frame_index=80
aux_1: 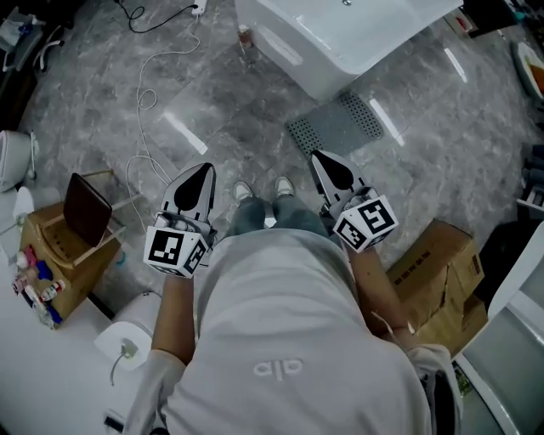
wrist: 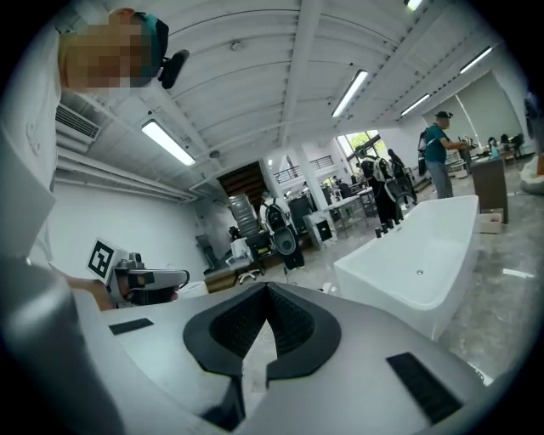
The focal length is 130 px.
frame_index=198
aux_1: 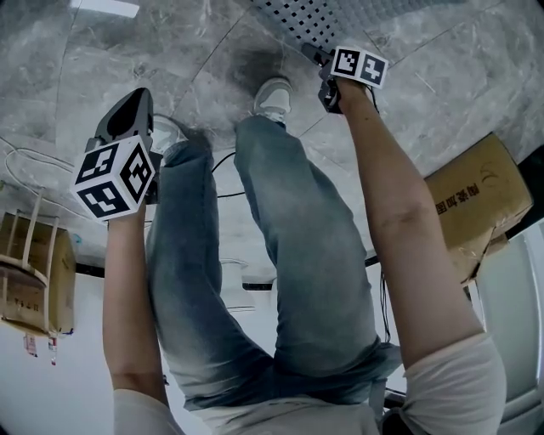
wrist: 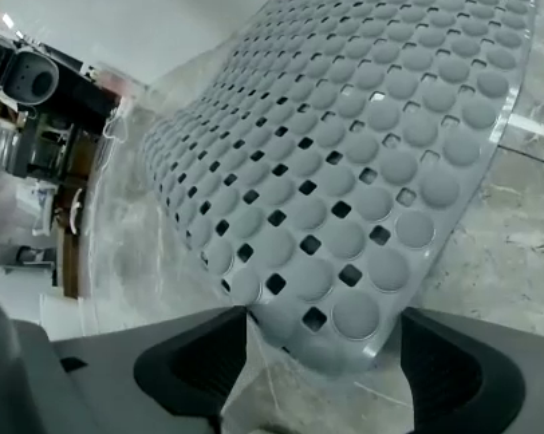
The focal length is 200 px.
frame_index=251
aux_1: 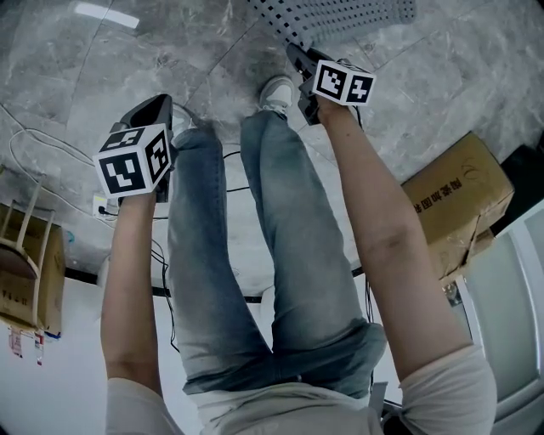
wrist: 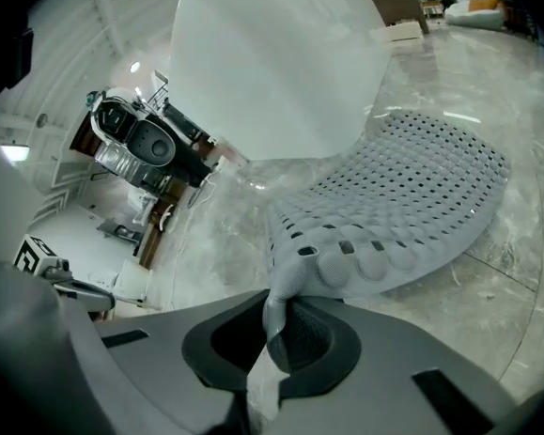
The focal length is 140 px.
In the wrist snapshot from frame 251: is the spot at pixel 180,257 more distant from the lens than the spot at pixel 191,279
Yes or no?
Yes.
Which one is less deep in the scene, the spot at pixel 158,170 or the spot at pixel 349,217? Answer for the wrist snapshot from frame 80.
spot at pixel 158,170
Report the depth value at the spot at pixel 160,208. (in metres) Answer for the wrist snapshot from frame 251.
2.27
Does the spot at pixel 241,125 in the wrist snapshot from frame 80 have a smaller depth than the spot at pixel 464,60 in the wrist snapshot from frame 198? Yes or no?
No.
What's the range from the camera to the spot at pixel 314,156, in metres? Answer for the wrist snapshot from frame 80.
4.41
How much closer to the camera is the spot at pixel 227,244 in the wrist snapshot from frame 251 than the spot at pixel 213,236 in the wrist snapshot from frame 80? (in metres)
3.96
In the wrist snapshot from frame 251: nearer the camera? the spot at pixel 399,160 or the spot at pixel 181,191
spot at pixel 399,160
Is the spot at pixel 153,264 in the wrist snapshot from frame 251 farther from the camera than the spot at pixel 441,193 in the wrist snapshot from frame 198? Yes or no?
Yes.
